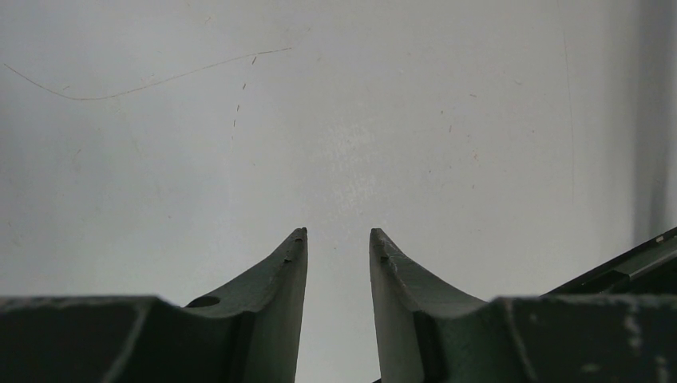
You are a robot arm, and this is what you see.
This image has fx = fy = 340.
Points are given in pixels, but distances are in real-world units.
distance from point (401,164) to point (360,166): 38mm
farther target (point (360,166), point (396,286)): Point (360,166)
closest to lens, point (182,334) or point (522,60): Point (182,334)
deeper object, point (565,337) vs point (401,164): Point (401,164)
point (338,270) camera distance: 295mm
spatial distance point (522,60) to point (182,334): 367mm
